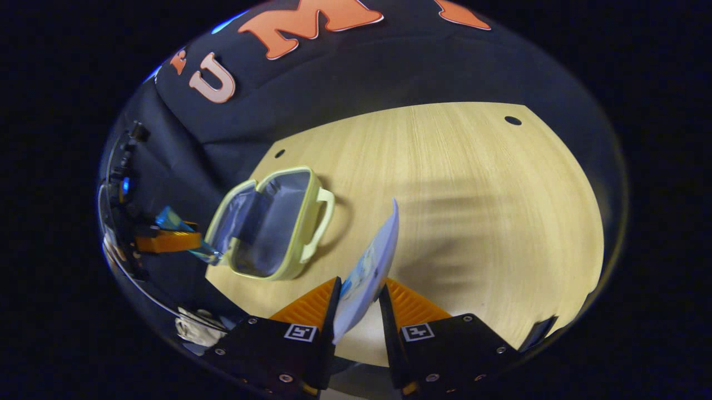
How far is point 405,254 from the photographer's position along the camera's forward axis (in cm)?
28.4

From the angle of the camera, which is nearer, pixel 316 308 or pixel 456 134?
pixel 316 308

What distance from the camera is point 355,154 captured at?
1.605 feet

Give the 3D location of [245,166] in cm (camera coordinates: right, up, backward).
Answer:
(-61.4, 24.4, -83.6)

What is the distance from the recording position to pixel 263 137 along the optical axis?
728 millimetres

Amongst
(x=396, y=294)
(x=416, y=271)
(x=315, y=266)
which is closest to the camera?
(x=396, y=294)

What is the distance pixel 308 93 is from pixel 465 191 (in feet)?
1.933

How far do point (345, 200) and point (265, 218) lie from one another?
0.242 m

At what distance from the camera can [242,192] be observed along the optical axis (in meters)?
0.555

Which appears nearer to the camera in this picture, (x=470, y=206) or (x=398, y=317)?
(x=398, y=317)

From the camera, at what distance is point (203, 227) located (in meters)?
0.889

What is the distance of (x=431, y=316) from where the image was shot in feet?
0.250

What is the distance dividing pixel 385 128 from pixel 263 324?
1.898 ft

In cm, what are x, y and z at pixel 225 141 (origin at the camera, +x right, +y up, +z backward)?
(-70.3, 38.8, -70.8)

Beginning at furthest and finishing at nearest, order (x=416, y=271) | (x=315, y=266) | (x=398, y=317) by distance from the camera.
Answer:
(x=315, y=266)
(x=416, y=271)
(x=398, y=317)

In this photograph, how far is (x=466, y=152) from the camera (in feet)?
1.123

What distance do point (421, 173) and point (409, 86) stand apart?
0.352m

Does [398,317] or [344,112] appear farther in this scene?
[344,112]

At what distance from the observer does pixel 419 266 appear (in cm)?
26.2

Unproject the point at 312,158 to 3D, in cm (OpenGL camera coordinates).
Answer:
(-14.8, 17.9, -57.0)

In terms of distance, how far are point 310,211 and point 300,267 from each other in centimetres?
12.8

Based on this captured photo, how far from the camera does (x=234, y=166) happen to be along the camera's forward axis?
80.3 cm

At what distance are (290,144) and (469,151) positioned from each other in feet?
2.240
